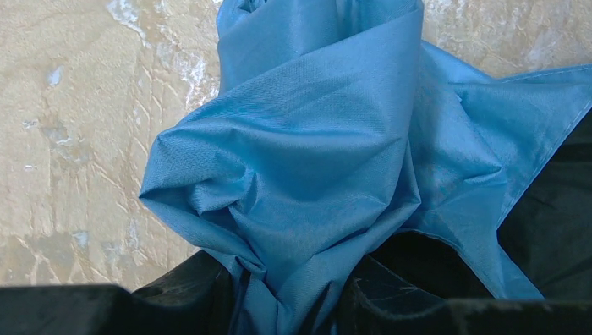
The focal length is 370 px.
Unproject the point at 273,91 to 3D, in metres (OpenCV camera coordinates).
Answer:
(-0.005, -0.017, 0.082)

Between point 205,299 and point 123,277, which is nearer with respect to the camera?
point 205,299

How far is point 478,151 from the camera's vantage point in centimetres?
11.4

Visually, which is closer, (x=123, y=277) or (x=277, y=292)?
(x=277, y=292)

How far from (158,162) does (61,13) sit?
11.8cm

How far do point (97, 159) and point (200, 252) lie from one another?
0.296ft

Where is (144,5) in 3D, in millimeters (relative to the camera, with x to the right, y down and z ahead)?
(-64, -68, 155)

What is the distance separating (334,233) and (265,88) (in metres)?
0.036

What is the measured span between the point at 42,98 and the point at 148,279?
0.318 ft

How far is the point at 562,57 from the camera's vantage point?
0.138m

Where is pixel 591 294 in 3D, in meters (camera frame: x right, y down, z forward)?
(0.098, 0.042, 0.122)

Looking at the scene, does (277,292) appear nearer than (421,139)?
Yes

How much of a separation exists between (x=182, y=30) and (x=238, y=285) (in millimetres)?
112

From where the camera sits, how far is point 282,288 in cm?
8.9

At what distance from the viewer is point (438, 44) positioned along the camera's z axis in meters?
0.143

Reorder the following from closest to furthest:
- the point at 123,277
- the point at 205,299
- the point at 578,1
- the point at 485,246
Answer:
the point at 205,299 → the point at 485,246 → the point at 578,1 → the point at 123,277

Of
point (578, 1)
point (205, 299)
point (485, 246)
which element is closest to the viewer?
point (205, 299)

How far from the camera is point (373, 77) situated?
0.074 meters

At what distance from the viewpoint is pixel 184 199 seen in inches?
3.67

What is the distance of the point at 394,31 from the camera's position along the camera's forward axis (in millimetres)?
73

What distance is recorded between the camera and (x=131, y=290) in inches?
6.90

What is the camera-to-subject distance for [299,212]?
0.289 ft
